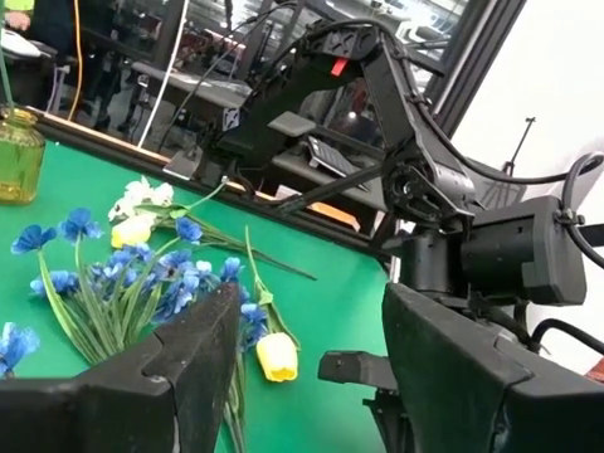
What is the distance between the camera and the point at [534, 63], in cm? Close to 321.5 centimetres.
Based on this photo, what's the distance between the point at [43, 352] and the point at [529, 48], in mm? Around 3793 millimetres, point to point.
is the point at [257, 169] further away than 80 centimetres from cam yes
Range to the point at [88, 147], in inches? 28.2 inches.
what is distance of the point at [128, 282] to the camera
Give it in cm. About 35.1 centimetres from the camera.
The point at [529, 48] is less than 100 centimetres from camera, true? no
